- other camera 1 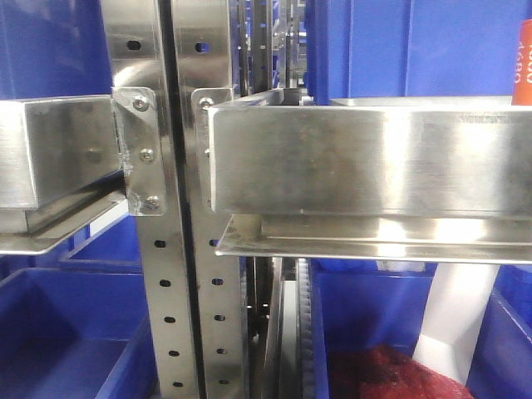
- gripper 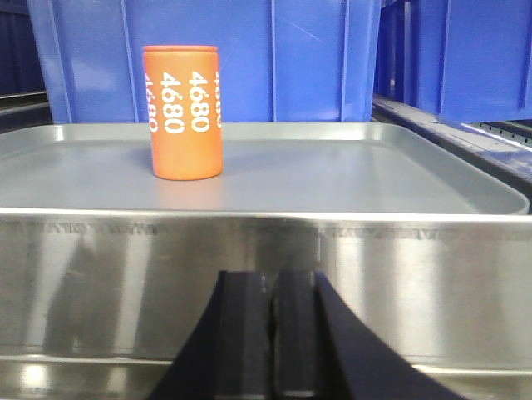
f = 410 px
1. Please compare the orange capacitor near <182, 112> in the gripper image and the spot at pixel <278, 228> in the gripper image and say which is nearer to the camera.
spot at pixel <278, 228> in the gripper image
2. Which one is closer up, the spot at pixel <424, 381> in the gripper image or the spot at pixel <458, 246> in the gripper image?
spot at pixel <424, 381> in the gripper image
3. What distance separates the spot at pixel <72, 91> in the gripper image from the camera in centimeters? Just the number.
41.0
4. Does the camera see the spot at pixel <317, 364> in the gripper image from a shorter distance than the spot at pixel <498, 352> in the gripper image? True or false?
true
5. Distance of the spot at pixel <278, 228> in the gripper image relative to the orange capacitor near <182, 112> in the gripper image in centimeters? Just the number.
11.3
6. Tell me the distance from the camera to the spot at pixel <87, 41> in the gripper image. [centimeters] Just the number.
39.4
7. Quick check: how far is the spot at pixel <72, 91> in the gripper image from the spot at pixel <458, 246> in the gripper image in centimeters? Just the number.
37.9
